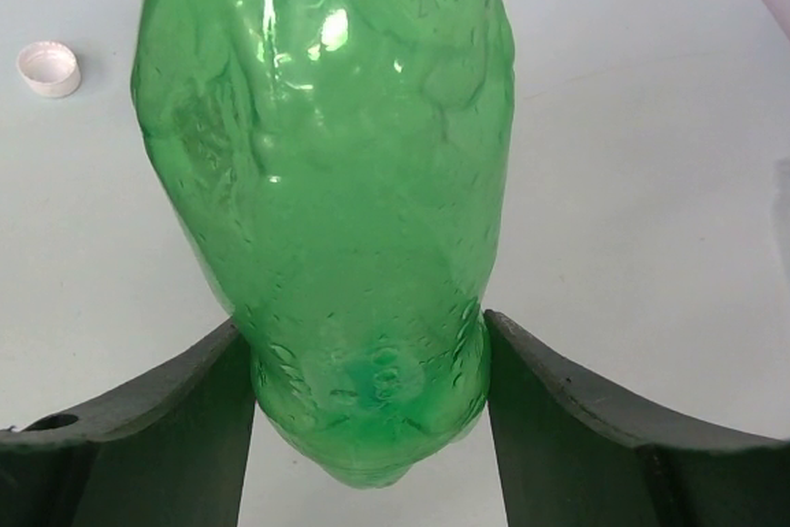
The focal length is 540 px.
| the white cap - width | 31 mm |
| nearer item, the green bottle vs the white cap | The green bottle |
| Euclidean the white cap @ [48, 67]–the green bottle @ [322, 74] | 321 mm |
